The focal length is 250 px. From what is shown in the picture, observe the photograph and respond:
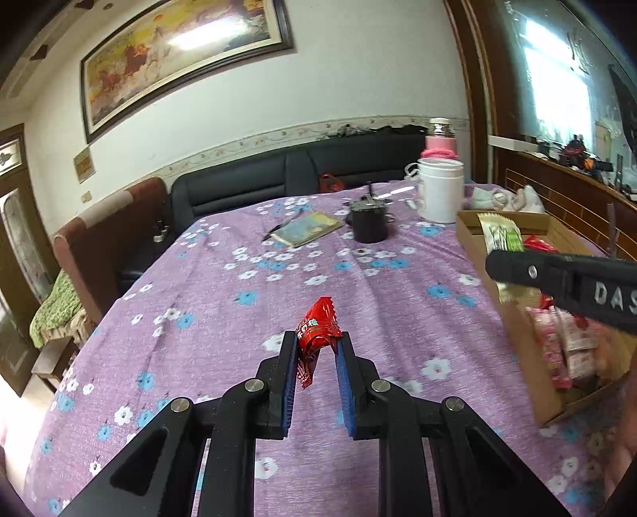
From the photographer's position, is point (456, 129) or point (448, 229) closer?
point (448, 229)

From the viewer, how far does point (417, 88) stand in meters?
1.214

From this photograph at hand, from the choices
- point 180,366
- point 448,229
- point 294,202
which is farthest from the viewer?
point 294,202

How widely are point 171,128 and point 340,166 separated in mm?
1268

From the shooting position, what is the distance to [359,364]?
0.305 ft

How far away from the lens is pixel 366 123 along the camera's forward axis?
1.376 meters

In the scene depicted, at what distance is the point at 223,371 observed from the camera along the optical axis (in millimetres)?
205

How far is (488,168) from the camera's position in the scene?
1.190 metres

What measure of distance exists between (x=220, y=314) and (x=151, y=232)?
1447 millimetres

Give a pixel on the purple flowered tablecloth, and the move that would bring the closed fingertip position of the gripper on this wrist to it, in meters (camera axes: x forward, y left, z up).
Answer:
[247,286], offset (0.184, 0.089, 0.018)

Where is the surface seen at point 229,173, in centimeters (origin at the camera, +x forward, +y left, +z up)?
(134.5, 52.3, 62.1)

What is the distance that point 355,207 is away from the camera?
1.170 ft

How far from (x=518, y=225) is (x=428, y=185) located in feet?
0.563

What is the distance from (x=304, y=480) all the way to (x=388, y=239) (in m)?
0.332

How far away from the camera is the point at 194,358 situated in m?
0.221

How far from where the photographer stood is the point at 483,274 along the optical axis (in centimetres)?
23.0

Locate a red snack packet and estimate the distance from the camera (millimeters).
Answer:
[317,332], 111 millimeters

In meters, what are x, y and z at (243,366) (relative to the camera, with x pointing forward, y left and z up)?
(0.209, 0.066, -0.085)

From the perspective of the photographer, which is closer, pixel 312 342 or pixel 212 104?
pixel 312 342
